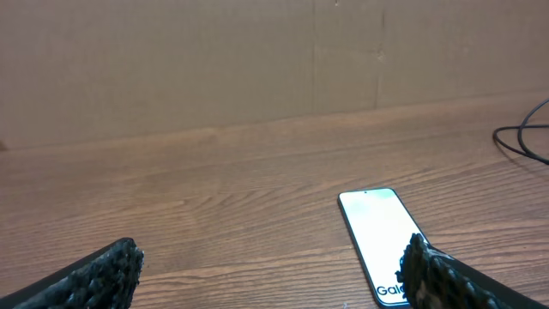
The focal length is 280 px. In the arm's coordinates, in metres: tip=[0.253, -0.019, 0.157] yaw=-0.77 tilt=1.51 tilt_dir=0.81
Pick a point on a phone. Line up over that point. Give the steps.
Phone: pixel (382, 226)
Going straight down, the gripper lands: below the image
Offset right in the image ≈ 0.113 m
Offset up in the image ≈ 0.169 m
Image right, in the arm's axes = (cos(yaw), sin(yaw)) = (cos(-0.77), sin(-0.77)) = (0.718, -0.696)
Image up, in the arm's axes = (-sin(yaw), cos(yaw)) = (0.696, 0.718)
Move = offset right * image right + offset up * image up = 0.113 * (0.718, -0.696) + 0.169 * (0.696, 0.718) = (0.199, 0.043) m
New position = tip + move = (0.253, -0.019) + (0.199, 0.043) = (0.452, 0.024) m
Length of the move = sqrt(0.199^2 + 0.043^2) = 0.204 m
Lined up to begin with (within 0.02 m)? 0.204 >= 0.02, so no
